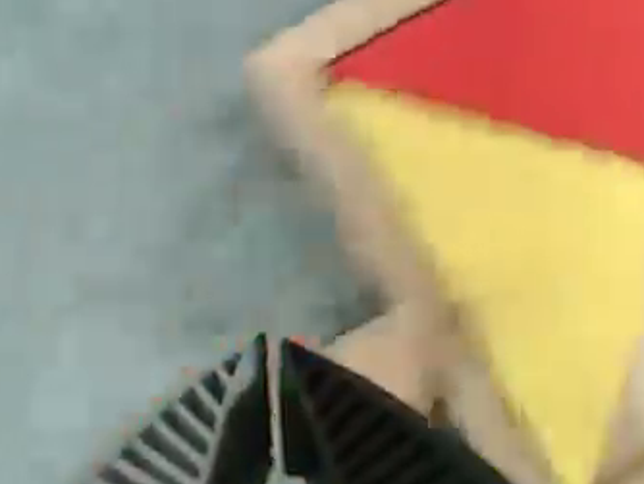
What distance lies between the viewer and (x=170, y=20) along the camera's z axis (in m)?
0.18

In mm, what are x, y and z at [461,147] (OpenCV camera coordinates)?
(27, -19, 169)

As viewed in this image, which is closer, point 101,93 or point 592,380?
point 592,380

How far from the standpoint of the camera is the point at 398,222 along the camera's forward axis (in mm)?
170

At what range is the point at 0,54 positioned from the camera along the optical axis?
0.616 ft

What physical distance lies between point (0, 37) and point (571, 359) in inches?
5.31

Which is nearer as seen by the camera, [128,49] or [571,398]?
[571,398]

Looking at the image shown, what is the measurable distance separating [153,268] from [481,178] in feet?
0.23

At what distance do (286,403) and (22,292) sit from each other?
0.09 meters

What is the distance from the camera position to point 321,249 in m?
0.18

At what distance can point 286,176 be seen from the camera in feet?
0.59

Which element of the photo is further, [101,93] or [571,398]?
[101,93]

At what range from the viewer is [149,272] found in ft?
0.60

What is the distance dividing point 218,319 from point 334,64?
0.06 metres

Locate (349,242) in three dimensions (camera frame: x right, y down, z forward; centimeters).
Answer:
(0.6, 0.0, 17.9)

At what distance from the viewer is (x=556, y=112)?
0.17 meters

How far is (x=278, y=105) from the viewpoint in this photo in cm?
17.3
